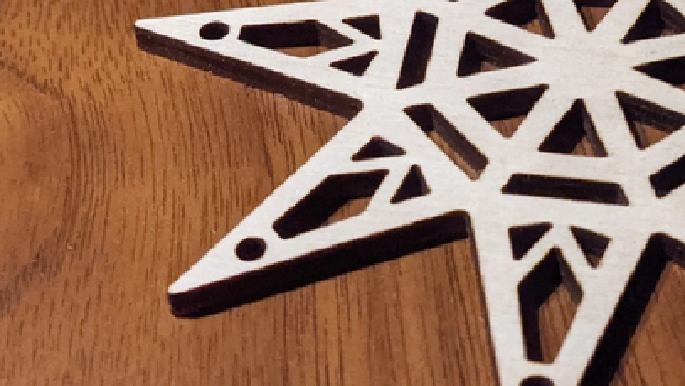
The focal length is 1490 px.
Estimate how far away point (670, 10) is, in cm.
14.8
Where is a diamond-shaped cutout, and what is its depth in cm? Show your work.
Location: (330, 203)
Edges: (276, 231), (386, 174)
Apparent span = sqrt((386 - 276)^2 + (231 - 174)^2) = 124 px
True span ≈ 1.2 cm
Distance = focal length * true span / apparent span = 1490 * 1.2 / 124 = 14.4 cm
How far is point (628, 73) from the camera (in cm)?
14.3
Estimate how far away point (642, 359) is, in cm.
13.3
